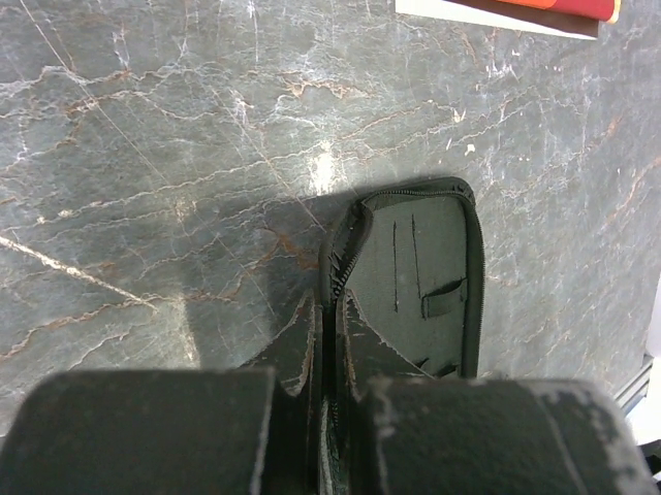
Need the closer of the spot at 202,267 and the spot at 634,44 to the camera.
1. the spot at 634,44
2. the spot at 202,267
2
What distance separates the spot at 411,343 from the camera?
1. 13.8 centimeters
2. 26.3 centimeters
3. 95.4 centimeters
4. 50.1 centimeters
2
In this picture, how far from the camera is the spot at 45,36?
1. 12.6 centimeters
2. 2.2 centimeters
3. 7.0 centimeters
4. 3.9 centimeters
1
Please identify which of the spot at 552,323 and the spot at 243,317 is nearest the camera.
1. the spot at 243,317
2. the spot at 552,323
1
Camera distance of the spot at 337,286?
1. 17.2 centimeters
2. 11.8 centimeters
1
